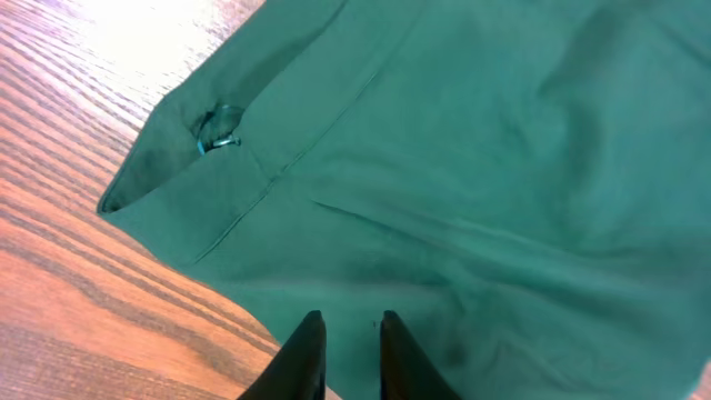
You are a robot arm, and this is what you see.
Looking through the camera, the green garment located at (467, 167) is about 25.4 cm away.
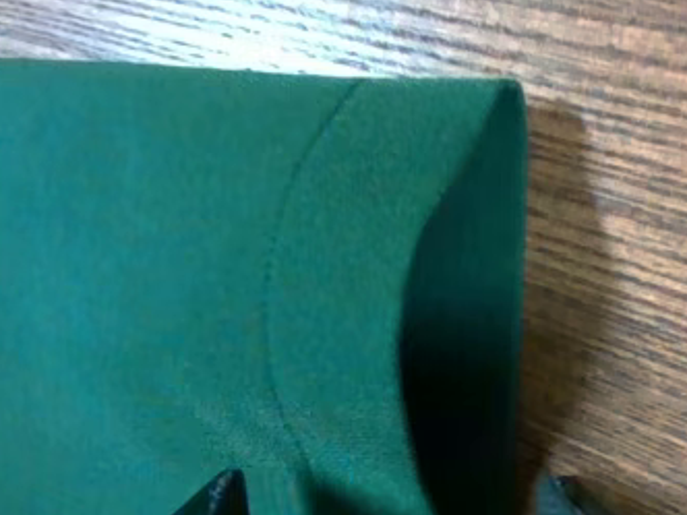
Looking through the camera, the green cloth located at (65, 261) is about 13.7 cm away.
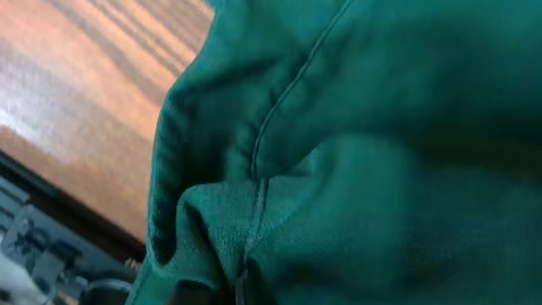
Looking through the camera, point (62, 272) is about 29.9 cm away.
